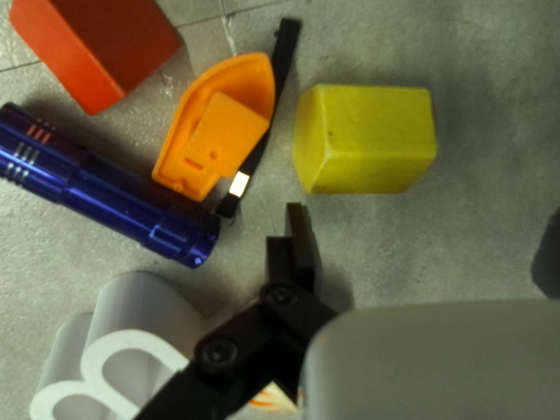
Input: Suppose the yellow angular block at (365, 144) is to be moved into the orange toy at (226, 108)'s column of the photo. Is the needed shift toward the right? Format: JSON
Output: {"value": "no"}
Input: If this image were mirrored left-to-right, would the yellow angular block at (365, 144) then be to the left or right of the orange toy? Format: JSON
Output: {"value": "left"}
